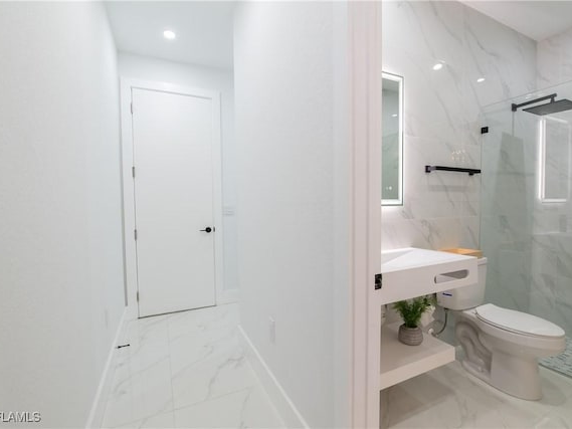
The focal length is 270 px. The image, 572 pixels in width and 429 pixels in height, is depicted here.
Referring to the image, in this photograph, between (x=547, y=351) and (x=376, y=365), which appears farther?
(x=547, y=351)

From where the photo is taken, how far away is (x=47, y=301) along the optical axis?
0.91 m

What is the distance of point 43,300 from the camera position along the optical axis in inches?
34.7

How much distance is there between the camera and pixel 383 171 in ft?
5.86

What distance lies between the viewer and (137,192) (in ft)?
8.62

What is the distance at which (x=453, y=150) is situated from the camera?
1.98 meters

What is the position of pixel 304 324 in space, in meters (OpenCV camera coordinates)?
(0.08, 0.48, 1.18)

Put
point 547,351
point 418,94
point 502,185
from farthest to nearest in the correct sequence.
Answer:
point 502,185 > point 418,94 > point 547,351

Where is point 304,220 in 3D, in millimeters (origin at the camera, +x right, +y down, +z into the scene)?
(80, 26, 1157)

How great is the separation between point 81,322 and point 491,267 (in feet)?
9.07

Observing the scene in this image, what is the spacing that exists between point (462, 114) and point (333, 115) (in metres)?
1.64

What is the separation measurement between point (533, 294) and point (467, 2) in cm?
241

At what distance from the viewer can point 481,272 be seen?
186cm

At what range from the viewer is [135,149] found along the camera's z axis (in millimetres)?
2598

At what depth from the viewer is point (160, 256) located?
107 inches

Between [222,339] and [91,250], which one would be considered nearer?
[91,250]

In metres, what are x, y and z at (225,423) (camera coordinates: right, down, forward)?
(-0.30, 1.06, 1.38)

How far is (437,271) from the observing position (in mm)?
1277

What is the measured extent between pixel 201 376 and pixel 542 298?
109 inches

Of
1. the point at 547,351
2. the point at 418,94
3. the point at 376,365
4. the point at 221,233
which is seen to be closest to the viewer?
the point at 376,365

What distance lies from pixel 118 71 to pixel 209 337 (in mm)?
2542

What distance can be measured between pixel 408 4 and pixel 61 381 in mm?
2631

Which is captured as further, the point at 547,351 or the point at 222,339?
the point at 222,339
